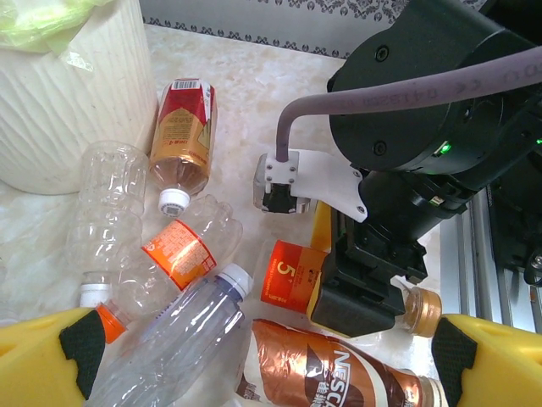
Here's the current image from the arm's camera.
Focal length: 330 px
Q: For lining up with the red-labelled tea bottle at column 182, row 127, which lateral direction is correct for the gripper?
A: Left.
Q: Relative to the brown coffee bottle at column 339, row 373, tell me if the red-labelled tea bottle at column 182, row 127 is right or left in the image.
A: Left.
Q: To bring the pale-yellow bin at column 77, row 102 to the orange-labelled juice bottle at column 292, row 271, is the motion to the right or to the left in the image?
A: Right.
